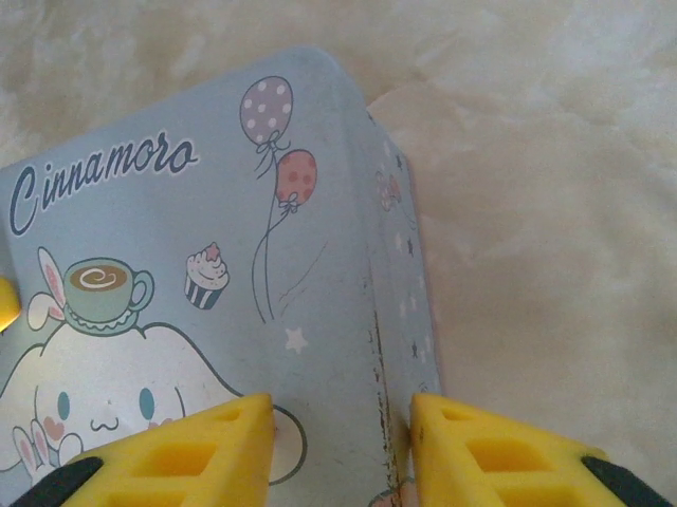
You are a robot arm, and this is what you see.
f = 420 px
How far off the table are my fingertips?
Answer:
2.7 in
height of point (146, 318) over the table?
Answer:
3.0 in
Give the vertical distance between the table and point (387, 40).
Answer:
0.0 in
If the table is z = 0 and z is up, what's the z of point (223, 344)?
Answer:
3.0 in
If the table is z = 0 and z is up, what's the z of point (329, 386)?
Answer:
3.0 in
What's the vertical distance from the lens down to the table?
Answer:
6.2 in
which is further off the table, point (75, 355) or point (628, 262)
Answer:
point (75, 355)
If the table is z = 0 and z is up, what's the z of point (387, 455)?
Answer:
3.0 in
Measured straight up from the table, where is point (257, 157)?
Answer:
3.0 in
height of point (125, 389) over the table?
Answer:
3.0 in
